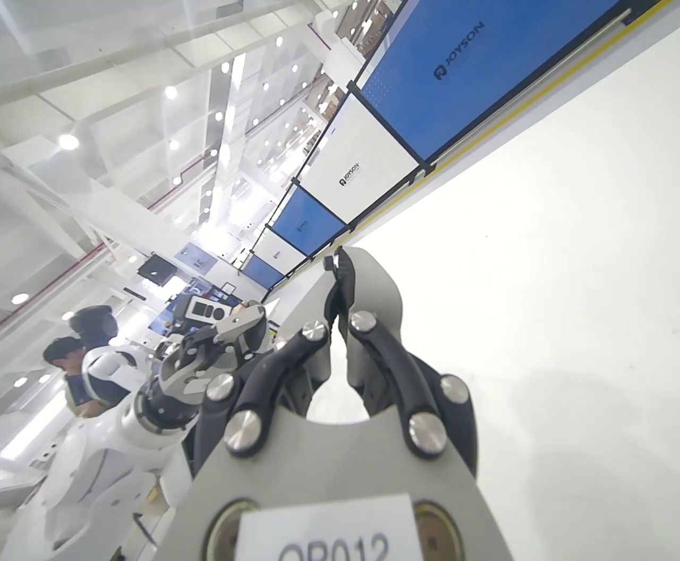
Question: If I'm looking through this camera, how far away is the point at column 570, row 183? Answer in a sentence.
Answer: The distance between the camera and the point at column 570, row 183 comes out to 25 cm.

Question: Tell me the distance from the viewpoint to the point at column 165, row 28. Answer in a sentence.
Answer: The range from the camera to the point at column 165, row 28 is 518 cm.

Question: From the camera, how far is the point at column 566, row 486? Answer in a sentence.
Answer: Relative to the camera, the point at column 566, row 486 sits at a depth of 13 cm.

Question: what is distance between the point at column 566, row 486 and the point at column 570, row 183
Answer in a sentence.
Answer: The point at column 566, row 486 and the point at column 570, row 183 are 27 cm apart.

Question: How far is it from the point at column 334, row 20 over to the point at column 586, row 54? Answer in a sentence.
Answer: Measured point to point, the point at column 334, row 20 and the point at column 586, row 54 are 932 cm apart.

